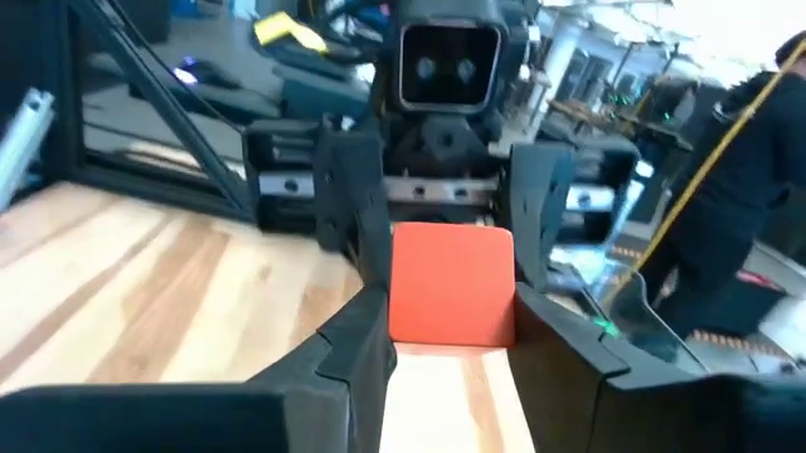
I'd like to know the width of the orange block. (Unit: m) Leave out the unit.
0.030
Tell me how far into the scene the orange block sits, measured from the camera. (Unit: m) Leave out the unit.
0.100
